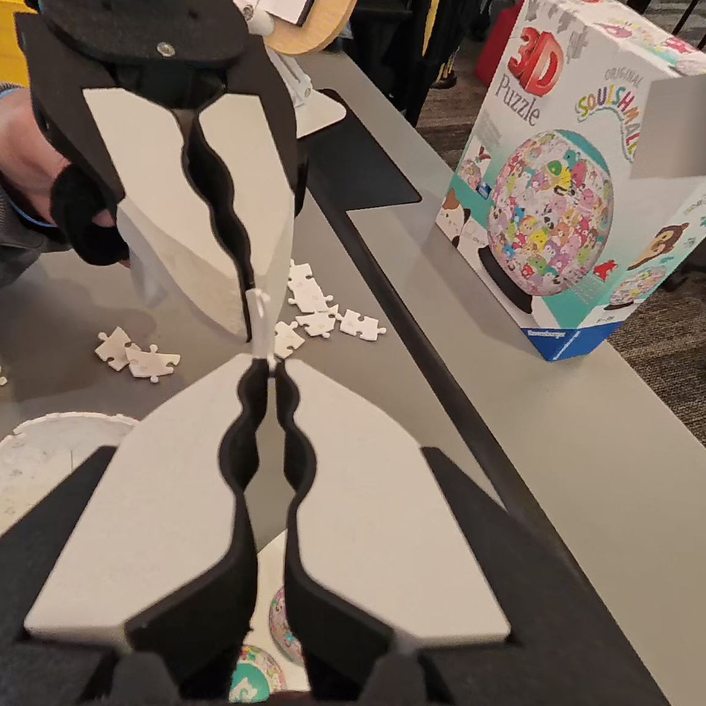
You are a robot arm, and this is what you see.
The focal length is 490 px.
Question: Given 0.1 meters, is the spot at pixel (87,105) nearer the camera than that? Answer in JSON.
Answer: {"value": false}

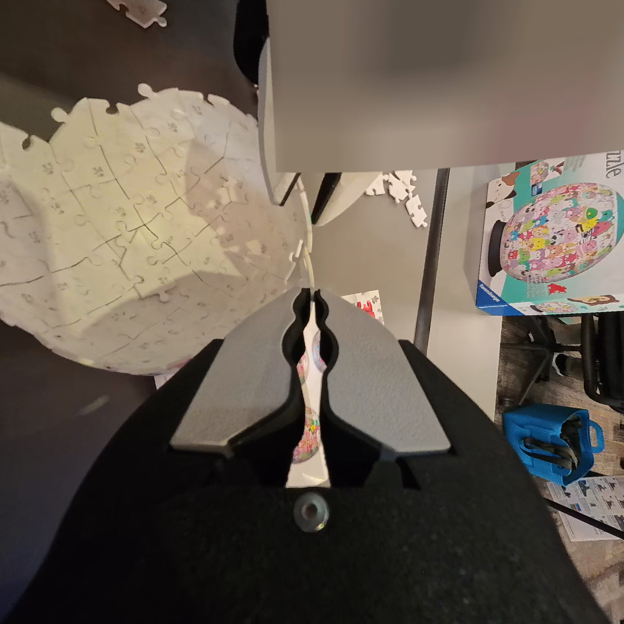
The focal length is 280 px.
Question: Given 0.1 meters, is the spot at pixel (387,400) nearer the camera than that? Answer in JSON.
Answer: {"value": true}

